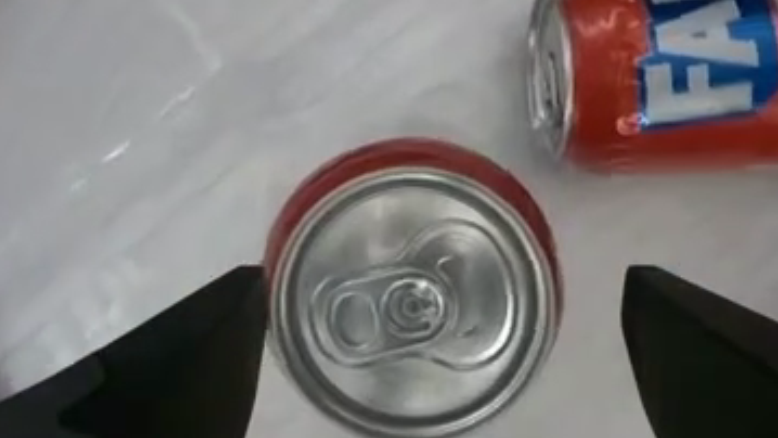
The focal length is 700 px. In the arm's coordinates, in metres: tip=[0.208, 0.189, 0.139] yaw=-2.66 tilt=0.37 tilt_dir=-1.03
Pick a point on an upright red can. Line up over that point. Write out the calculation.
Upright red can: pixel (415, 295)
Spot straight below the gripper: (431, 274)
Offset right in the picture ≈ -0.002 m
Offset up in the picture ≈ -0.004 m
Picture right, in the arm's axes = (cos(yaw), sin(yaw)) = (cos(-2.66), sin(-2.66)) = (-0.886, -0.463)
Picture up, in the arm's axes = (-sin(yaw), cos(yaw)) = (0.463, -0.886)
Move = offset right × picture right + offset up × picture up = -0.002 × (-0.886, -0.463) + (-0.004) × (0.463, -0.886) = (0.000, 0.004) m
Target = tip + move = (0.208, 0.189) + (0.000, 0.004) = (0.208, 0.193) m
Distance to move = √(0.000² + 0.004²) = 0.004 m
Lined up already (within 0.02 m)? 0.004 < 0.02, so yes
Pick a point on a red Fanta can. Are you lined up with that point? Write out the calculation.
Red Fanta can: pixel (770, 57)
Spot straight below the gripper: (431, 274)
Offset right in the picture ≈ 0.094 m
Offset up in the picture ≈ 0.051 m
Picture right, in the arm's axes = (cos(yaw), sin(yaw)) = (cos(-2.66), sin(-2.66)) = (-0.886, -0.463)
Picture up, in the arm's axes = (-sin(yaw), cos(yaw)) = (0.463, -0.886)
Move = offset right × picture right + offset up × picture up = 0.094 × (-0.886, -0.463) + 0.051 × (0.463, -0.886) = (-0.060, -0.089) m
Target = tip + move = (0.208, 0.189) + (-0.060, -0.089) = (0.148, 0.100) m
Distance to move = √((-0.060)² + (-0.089)²) = 0.107 m
Lined up (within 0.02 m)? 0.107 ≥ 0.02, so no
